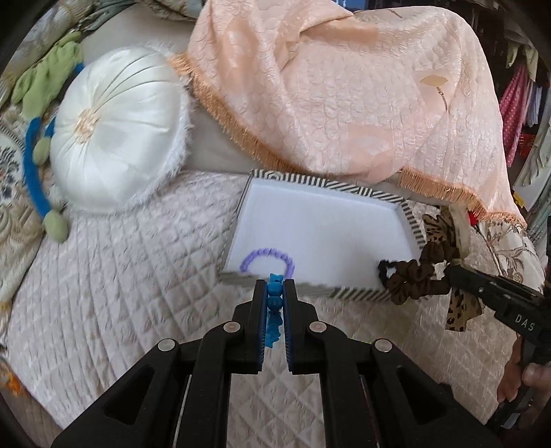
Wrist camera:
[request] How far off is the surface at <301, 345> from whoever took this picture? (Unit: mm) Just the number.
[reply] 72
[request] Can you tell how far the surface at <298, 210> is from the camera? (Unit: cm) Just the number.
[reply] 38
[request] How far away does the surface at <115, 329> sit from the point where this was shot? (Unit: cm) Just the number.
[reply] 20
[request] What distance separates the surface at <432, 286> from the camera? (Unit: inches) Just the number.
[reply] 6
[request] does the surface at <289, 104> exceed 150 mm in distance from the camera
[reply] Yes
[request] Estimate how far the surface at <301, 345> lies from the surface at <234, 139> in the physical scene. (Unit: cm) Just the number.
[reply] 43
